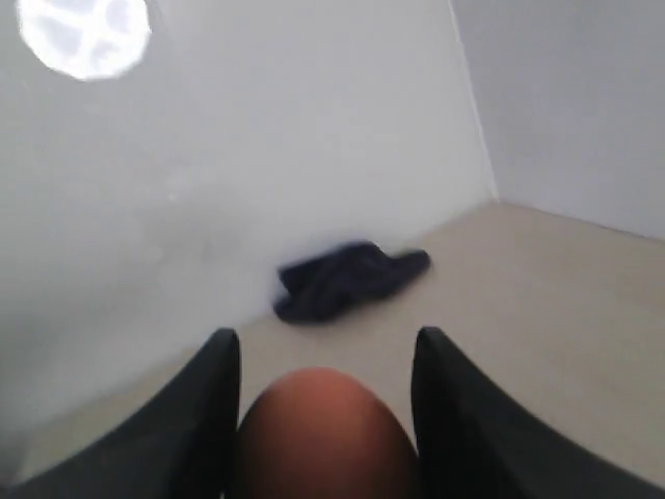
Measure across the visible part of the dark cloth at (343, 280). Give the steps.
True size ≈ 22.0 cm
Edges: (274, 306), (424, 251)
Size in pixels = √((424 - 274)² + (306 - 251)²) = 160 px
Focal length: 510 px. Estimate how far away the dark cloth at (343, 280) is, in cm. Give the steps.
Distance from the camera = focal length · true size / size in pixels = 510 · 22.0 / 160 = 70.1 cm
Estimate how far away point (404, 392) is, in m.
0.477
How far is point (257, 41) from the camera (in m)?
0.607
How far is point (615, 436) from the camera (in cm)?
36.1
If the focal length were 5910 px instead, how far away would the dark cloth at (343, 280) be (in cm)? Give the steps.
Distance from the camera = focal length · true size / size in pixels = 5910 · 22.0 / 160 = 812.6 cm
